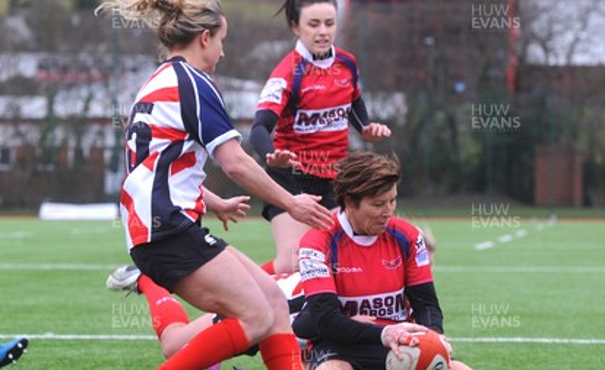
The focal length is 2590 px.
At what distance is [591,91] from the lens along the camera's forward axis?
64.5 meters

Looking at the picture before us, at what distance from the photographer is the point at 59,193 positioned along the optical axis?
205 ft

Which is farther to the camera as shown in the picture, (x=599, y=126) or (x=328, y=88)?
(x=599, y=126)

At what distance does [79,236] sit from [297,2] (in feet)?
98.1

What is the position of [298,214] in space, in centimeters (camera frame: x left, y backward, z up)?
(1, -952, -11)

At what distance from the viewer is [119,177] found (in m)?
60.9

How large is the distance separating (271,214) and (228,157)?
5208mm

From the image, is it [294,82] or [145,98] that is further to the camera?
[294,82]

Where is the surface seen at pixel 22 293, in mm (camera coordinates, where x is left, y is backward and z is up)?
(2483, -23002, -959)

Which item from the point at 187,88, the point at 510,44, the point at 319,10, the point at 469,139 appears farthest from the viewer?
the point at 510,44

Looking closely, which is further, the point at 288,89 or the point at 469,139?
the point at 469,139

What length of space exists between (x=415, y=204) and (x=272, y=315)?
52421 mm

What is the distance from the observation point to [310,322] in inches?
434

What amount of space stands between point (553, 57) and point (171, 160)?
226ft

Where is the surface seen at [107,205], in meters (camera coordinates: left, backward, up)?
(4.61, -61.23, -0.48)

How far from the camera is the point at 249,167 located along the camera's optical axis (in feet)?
30.5

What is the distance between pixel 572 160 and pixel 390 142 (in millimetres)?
5199

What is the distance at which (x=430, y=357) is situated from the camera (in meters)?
10.4

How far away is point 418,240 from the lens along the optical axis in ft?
36.4

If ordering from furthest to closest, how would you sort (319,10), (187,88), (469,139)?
1. (469,139)
2. (319,10)
3. (187,88)

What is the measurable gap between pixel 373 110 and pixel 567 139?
5.34m

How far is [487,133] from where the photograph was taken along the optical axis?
6175cm

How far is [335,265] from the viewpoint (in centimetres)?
1104
